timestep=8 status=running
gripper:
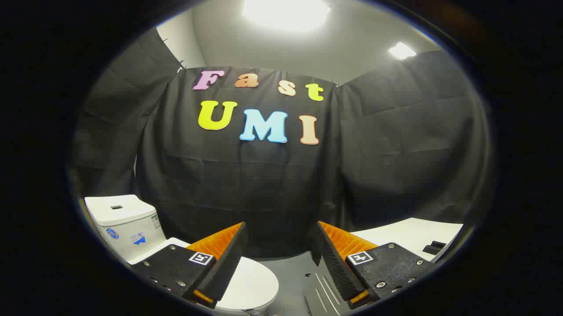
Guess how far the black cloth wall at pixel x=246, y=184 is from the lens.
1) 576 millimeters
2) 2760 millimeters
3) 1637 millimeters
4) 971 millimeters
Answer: 4) 971 millimeters
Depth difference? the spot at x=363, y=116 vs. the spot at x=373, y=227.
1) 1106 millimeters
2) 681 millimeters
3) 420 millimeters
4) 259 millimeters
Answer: 4) 259 millimeters
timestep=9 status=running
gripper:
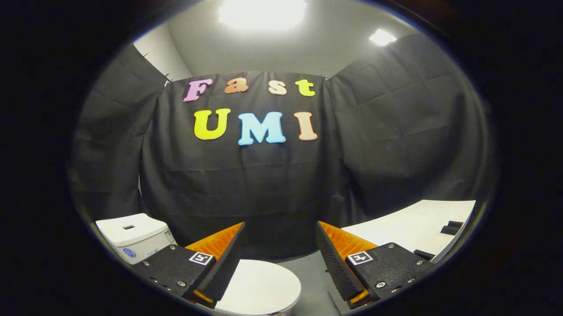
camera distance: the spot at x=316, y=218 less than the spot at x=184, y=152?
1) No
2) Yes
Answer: 1) No
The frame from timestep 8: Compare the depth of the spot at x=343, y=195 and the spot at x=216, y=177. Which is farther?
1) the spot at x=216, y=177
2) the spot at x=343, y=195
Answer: 2) the spot at x=343, y=195
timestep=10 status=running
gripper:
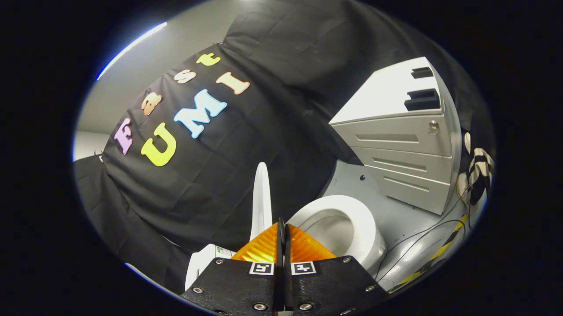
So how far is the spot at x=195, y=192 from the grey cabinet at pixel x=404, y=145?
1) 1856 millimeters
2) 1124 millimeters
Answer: 2) 1124 millimeters
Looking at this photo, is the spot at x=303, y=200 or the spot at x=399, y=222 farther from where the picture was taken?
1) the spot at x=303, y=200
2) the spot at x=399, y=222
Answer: 1) the spot at x=303, y=200
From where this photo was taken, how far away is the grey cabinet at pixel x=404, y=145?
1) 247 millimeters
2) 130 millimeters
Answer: 1) 247 millimeters
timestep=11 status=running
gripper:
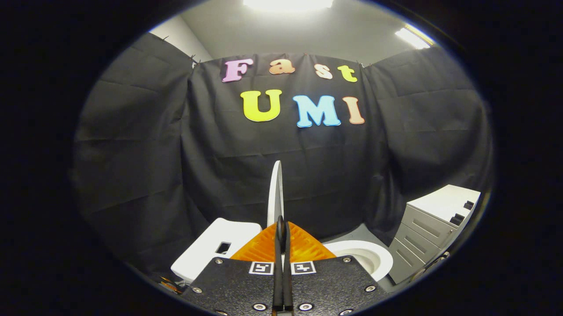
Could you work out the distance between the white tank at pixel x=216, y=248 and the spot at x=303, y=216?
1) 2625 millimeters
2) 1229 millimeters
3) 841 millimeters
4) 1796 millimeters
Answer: 3) 841 millimeters
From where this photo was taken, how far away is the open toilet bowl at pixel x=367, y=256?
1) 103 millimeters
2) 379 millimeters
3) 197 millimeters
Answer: 2) 379 millimeters
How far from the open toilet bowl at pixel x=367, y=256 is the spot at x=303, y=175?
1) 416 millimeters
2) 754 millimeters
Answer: 2) 754 millimeters
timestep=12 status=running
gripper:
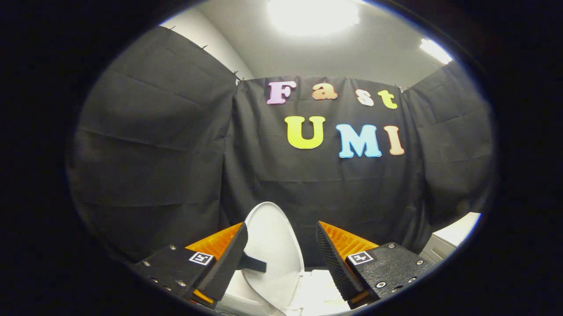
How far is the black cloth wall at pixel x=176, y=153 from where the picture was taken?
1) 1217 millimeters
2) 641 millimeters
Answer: 2) 641 millimeters
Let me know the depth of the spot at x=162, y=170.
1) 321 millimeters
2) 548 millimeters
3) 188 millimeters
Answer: 2) 548 millimeters
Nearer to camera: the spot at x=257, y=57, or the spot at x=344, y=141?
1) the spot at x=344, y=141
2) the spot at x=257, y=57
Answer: 1) the spot at x=344, y=141
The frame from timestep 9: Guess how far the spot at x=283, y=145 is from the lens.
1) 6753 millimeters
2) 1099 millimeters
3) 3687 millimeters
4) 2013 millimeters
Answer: 2) 1099 millimeters
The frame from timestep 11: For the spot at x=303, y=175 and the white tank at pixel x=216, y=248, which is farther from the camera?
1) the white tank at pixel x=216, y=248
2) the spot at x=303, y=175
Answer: 2) the spot at x=303, y=175
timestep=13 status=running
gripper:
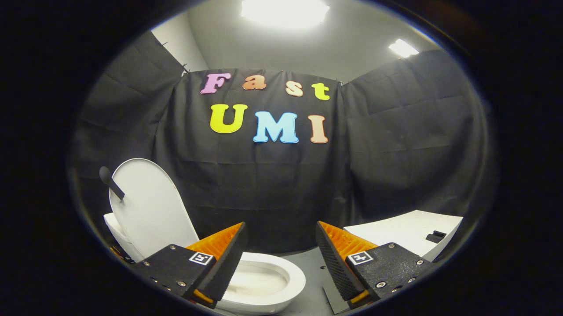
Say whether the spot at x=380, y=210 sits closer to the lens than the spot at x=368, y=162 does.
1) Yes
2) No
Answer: 1) Yes
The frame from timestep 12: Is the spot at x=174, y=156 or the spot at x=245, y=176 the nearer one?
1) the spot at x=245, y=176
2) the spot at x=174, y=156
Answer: 2) the spot at x=174, y=156
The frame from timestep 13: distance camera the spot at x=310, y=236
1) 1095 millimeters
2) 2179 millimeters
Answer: 1) 1095 millimeters
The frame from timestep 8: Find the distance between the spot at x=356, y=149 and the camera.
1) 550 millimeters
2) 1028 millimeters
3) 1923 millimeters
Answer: 2) 1028 millimeters
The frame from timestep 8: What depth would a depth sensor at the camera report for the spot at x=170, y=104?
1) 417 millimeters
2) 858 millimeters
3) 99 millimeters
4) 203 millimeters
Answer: 2) 858 millimeters
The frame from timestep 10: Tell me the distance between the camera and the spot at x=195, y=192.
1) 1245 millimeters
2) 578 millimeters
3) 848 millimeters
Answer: 3) 848 millimeters
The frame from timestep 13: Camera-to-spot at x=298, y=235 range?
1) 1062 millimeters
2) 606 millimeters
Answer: 1) 1062 millimeters
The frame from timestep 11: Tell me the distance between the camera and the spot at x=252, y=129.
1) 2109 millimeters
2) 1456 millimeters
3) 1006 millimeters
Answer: 3) 1006 millimeters
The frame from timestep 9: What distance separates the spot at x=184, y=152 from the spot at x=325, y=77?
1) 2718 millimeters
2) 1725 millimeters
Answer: 2) 1725 millimeters
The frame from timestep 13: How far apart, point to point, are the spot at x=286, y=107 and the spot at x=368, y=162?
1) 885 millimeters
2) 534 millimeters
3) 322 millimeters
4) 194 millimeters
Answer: 1) 885 millimeters
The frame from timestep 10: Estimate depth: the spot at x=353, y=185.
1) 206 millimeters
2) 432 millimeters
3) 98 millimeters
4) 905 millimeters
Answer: 4) 905 millimeters
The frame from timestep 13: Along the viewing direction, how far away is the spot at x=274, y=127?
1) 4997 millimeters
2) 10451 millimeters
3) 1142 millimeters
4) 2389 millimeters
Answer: 3) 1142 millimeters
